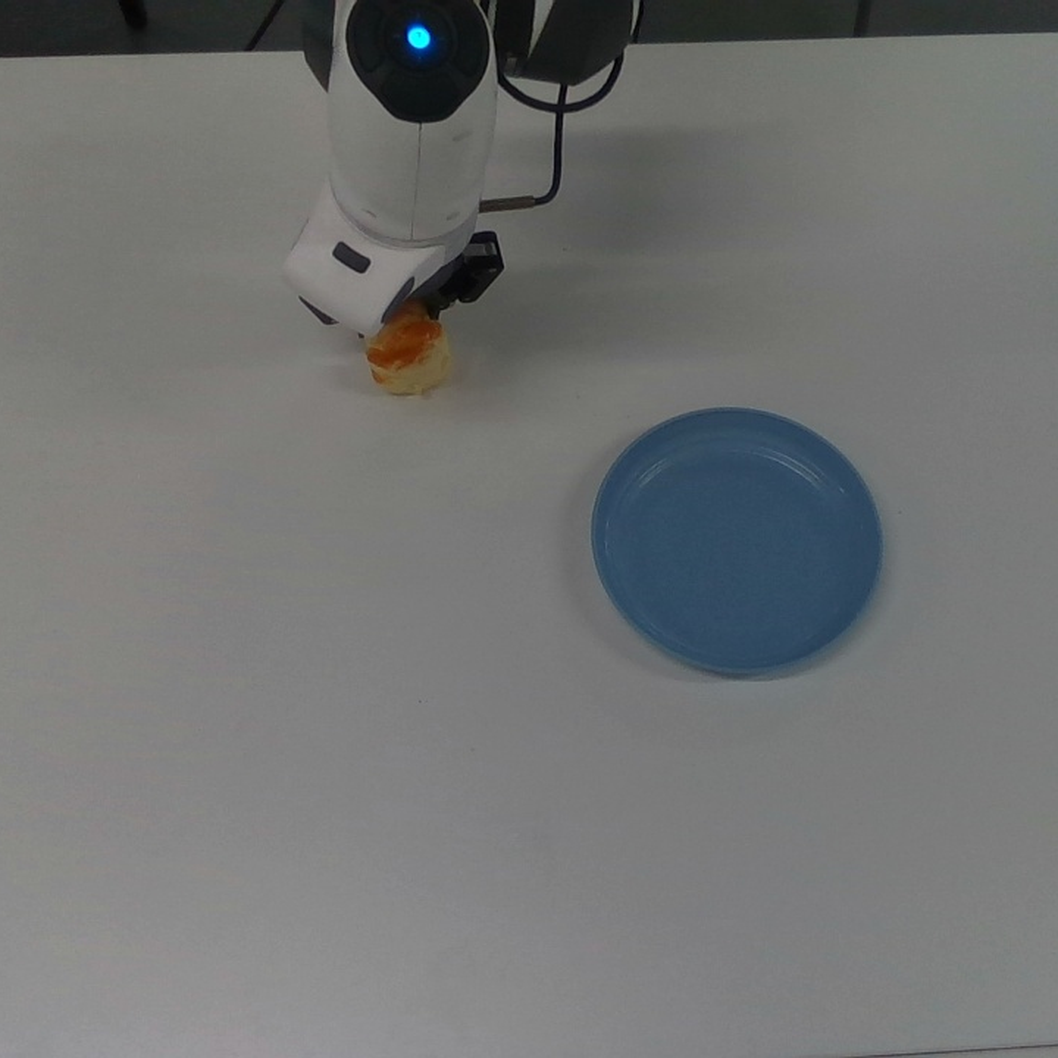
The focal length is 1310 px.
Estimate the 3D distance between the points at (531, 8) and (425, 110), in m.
0.109
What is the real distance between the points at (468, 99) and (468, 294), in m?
0.296
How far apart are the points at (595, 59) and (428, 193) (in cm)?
12.6
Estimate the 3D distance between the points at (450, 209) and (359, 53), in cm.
11.3
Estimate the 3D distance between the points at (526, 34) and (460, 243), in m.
0.128
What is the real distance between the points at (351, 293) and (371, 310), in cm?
1.5
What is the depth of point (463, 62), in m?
0.630
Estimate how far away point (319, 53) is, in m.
0.687
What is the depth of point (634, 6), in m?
0.717
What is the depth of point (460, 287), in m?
0.928
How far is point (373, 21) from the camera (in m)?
0.623
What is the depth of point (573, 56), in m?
0.718
